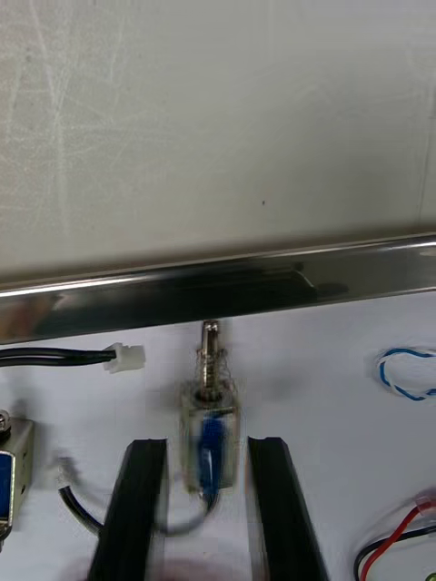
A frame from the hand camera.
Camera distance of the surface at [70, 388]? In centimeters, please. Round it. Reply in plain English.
Relative to the camera, the surface at [70, 388] sits at a depth of 11 cm.
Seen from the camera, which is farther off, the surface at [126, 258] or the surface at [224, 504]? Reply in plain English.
Looking at the surface at [126, 258] and the surface at [224, 504], the one further back is the surface at [224, 504].
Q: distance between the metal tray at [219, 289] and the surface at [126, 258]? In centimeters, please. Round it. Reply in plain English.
The direct distance between the metal tray at [219, 289] and the surface at [126, 258] works out to 3 cm.
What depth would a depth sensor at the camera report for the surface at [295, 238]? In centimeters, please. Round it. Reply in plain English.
The distance between the lens and the surface at [295, 238] is 10 cm.
